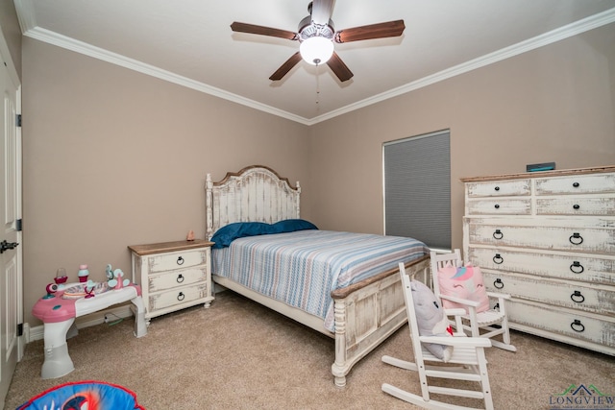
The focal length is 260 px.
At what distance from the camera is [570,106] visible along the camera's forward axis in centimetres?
244

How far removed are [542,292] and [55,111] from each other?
15.2ft

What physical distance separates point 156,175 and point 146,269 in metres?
1.14

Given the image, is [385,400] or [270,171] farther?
[270,171]

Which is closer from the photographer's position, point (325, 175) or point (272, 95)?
point (272, 95)

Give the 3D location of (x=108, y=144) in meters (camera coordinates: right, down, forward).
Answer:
(-2.11, -0.64, 2.76)

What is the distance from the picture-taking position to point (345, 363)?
1.74m

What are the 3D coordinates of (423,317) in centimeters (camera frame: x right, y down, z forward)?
(70, 68, 157)

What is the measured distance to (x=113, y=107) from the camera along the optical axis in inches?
110

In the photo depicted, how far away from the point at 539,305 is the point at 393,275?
4.04ft

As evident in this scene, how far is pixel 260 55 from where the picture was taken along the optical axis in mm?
2814

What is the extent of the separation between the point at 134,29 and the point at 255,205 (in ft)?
7.86

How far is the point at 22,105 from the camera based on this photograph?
2301 mm

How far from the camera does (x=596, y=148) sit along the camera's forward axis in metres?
2.32

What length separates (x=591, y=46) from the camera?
2.34 metres

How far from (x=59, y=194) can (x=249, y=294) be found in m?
2.05

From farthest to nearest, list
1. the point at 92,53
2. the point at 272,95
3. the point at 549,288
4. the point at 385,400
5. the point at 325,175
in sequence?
1. the point at 325,175
2. the point at 272,95
3. the point at 92,53
4. the point at 549,288
5. the point at 385,400

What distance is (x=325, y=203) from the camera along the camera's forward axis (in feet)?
15.5

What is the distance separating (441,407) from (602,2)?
332 cm

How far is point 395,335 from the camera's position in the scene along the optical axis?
94.6 inches

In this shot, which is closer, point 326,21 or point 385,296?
point 326,21

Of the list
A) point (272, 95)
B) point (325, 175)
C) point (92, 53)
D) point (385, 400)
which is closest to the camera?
point (385, 400)

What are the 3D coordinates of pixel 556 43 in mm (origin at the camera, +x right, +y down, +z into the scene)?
(2394, -1550, 2496)
